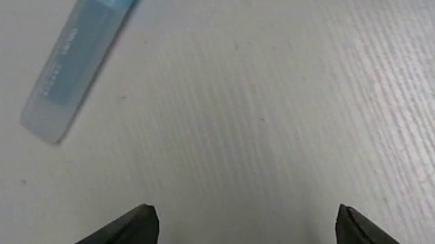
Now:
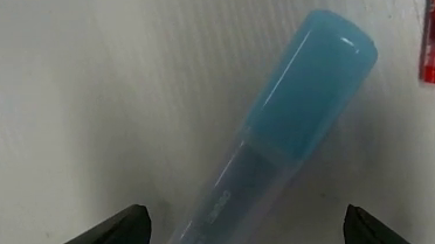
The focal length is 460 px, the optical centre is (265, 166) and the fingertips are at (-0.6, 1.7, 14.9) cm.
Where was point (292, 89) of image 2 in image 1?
out of view
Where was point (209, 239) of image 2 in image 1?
[64, 68]
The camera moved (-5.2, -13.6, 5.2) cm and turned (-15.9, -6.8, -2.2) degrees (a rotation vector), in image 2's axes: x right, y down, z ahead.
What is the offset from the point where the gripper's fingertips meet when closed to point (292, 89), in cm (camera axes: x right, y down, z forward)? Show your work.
In image 1: out of view, so can't triangulate
Estimated depth ~ 13.5 cm
Right of the camera = (x - centre x) * depth / focal length = (292 - 265) * 13.5 / 460 = 0.8 cm
Down from the camera = (y - centre y) * depth / focal length = (89 - 166) * 13.5 / 460 = -2.3 cm
From the fingertips = (right, down, depth) - fingertips = (0.8, -2.3, 13.5) - (-0.6, 1.7, 14.9) = (1.4, -4.0, -1.4) cm
Between the fingers? no
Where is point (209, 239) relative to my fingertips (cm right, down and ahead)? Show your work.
In image 1: (64, 68)
Lens distortion: small
Corrected for the turn = (64, 68) rotated by (15.9, 6.8, 2.2) degrees = (116, -77)
Parallax in y = -77 - 239 = -316 px
Pixels from centre = -77 - 166 = -243 px
Depth = (focal length * move down - pixels from centre * move ahead) / parallax = (460 * (-13.6) - (-243) * 5.2) / (-316) = (-6256 - (-1263.6)) / (-316) = -4992.4 / (-316) = 15.8 cm
Right of the camera = (x - centre x) * depth / focal length = (209 - 265) * 15.8 / 460 = -1.9 cm
Down from the camera = (y - centre y) * depth / focal length = (239 - 166) * 15.8 / 460 = 2.5 cm
From the fingertips = (right, down, depth) - fingertips = (-1.9, 2.5, 15.8) - (-0.6, 1.7, 14.9) = (-1.3, 0.8, 0.9) cm
Between the fingers? maybe
